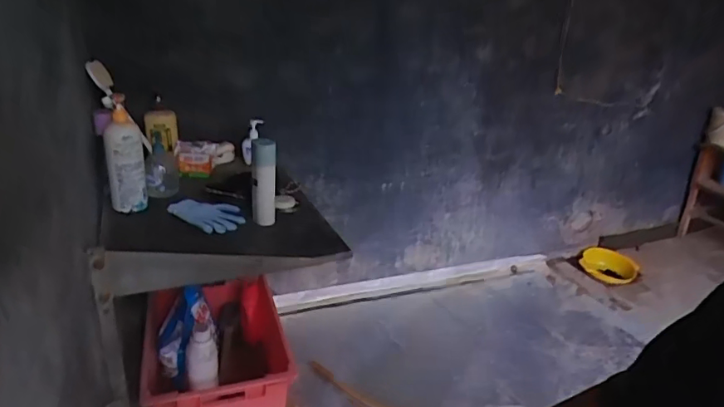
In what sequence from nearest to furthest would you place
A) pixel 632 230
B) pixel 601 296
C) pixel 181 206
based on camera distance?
pixel 181 206 → pixel 601 296 → pixel 632 230

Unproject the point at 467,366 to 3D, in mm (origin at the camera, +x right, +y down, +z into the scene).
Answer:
(326, 506, 1605)

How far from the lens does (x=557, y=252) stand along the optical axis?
2184 mm

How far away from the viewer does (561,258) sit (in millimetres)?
2183

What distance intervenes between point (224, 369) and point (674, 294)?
1.632m

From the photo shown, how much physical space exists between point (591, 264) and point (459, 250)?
592 mm

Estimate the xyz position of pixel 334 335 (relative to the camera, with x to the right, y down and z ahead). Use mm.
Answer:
(-90, 428, 1683)

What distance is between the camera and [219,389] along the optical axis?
1.248m

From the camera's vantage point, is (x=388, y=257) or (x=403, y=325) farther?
(x=388, y=257)

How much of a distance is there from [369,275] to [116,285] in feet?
3.815

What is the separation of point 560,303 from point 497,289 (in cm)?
23.0

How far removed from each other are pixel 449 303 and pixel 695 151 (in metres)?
1.246

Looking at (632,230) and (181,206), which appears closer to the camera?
(181,206)

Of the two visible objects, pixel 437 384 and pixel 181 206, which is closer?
pixel 181 206

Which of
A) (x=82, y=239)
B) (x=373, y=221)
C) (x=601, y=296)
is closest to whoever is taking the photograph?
(x=82, y=239)

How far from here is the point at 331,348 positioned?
1635mm

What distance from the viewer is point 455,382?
155.2 centimetres

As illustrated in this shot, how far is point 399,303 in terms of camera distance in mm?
1902

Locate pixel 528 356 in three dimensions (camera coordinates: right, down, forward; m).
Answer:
(0.527, 0.485, 1.640)

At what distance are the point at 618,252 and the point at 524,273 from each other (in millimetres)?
467

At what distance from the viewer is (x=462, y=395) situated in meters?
1.521

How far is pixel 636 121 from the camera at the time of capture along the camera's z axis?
6.671 ft

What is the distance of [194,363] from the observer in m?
1.274
